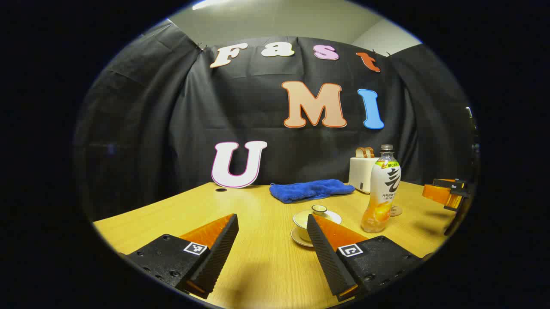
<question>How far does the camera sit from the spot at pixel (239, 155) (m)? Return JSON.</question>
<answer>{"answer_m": 0.705}</answer>
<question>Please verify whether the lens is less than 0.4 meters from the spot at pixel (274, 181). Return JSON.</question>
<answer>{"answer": false}</answer>
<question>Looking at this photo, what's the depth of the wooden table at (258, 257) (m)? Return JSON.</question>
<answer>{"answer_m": 0.158}</answer>
